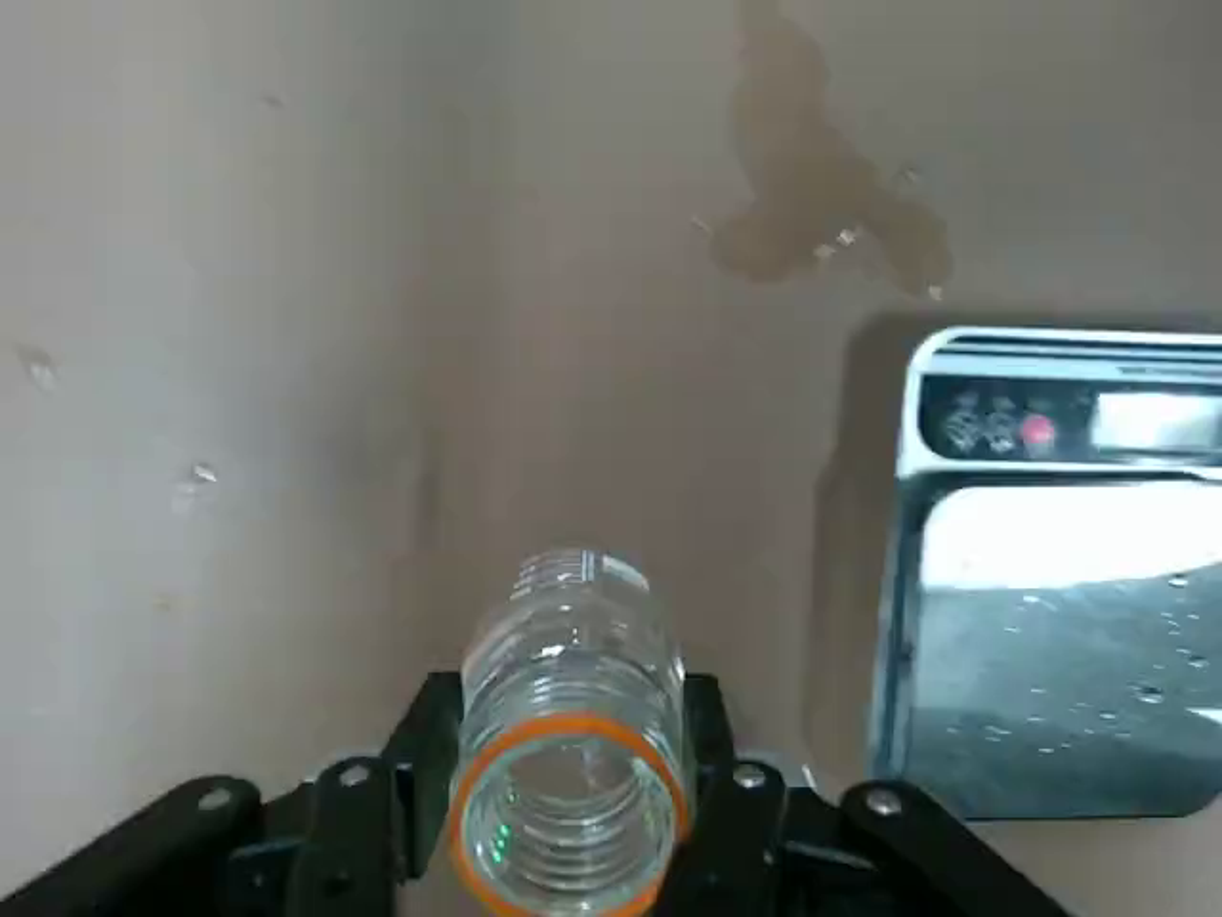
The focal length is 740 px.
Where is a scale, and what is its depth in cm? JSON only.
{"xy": [1051, 679], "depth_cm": 29.0}
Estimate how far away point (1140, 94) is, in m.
0.283
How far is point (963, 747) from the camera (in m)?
0.295
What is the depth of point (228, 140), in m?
0.275
